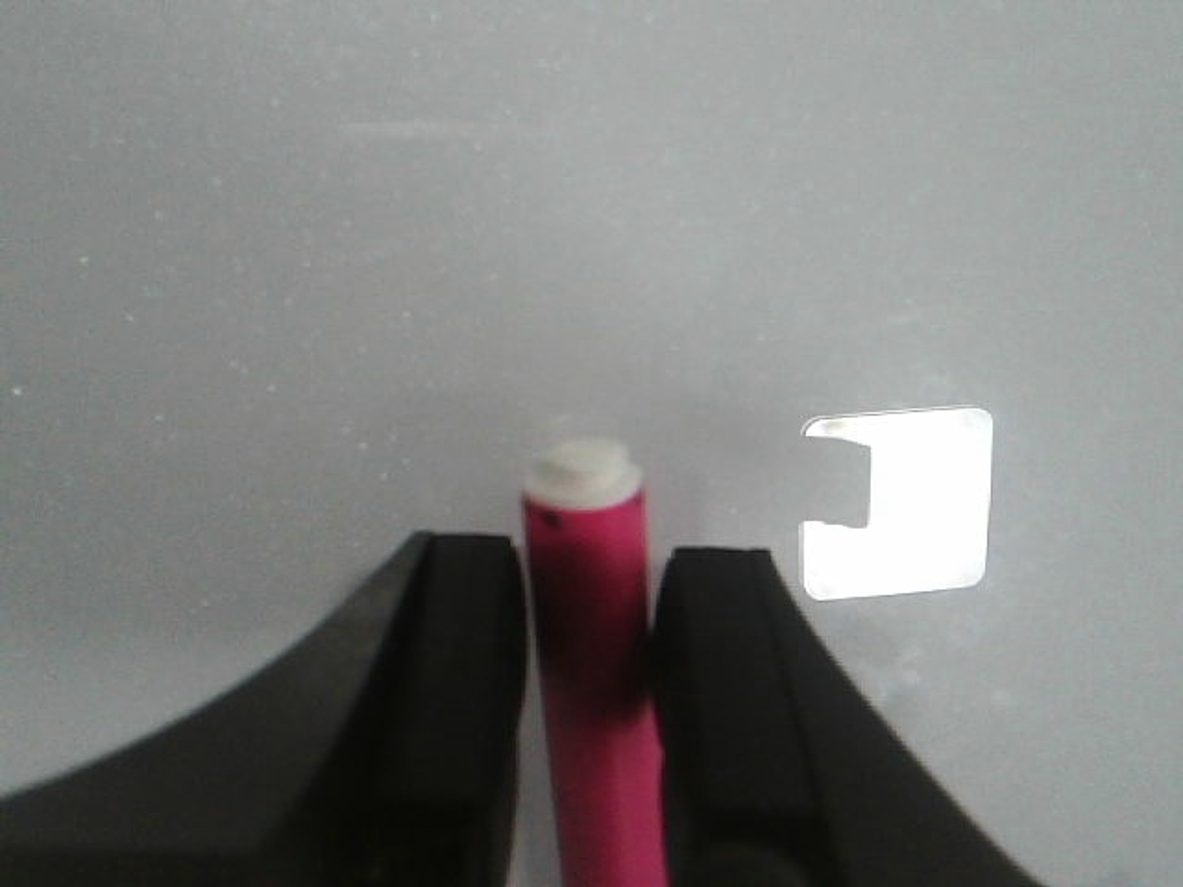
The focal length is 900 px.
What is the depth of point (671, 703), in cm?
9.1
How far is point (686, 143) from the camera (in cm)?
11.4
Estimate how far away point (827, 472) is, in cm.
12.6
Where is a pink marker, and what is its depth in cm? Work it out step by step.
Position in the image: (585, 498)
Opposite edges: (539, 668), (643, 661)
Apparent span = √((643 - 539)² + (668 - 661)²) = 104 px
Physical span ≈ 1.3 cm
Depth = focal length · physical span / apparent span = 900 · 1.3 / 104 = 11.2 cm
